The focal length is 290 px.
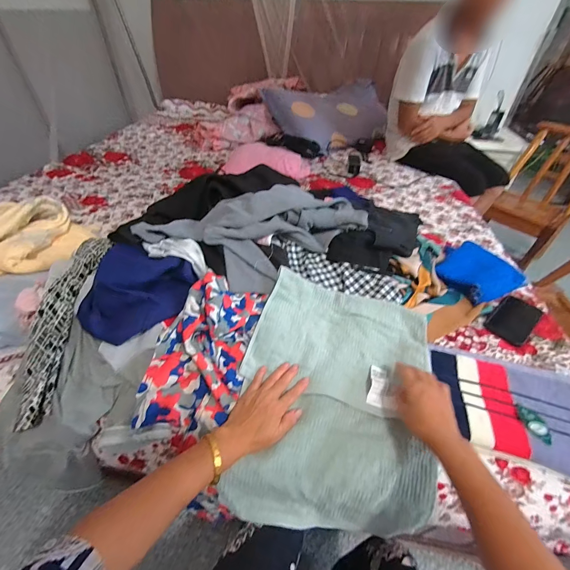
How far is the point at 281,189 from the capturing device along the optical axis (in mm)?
745

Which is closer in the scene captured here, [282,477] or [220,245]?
[282,477]

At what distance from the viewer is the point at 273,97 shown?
145.3cm

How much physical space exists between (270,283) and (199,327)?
16.9 centimetres

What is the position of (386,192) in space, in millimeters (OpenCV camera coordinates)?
(400, -364, 1152)

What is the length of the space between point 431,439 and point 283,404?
0.210 m

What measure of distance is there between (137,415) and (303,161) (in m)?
1.157

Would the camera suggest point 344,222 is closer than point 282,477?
No

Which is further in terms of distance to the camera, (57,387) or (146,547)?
(57,387)

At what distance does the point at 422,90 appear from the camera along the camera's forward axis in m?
1.186

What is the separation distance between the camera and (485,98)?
5.405ft

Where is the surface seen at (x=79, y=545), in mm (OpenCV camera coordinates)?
(-186, 236, 264)

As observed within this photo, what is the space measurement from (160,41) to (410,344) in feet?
6.576

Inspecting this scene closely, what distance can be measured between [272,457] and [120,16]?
2.177 meters

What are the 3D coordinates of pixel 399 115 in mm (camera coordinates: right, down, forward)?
(497, -736, 1268)

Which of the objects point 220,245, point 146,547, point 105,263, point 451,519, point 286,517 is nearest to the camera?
point 146,547

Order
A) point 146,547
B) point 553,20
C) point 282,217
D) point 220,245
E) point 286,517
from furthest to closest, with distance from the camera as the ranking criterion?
point 553,20 > point 282,217 > point 220,245 > point 286,517 > point 146,547

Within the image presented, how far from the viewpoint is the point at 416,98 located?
1.206m

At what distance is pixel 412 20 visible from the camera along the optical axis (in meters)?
1.489

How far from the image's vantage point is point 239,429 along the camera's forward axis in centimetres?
42.7

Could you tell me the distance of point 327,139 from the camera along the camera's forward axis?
1422 mm

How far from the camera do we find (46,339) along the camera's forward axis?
0.479 m

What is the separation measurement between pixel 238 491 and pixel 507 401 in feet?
1.484
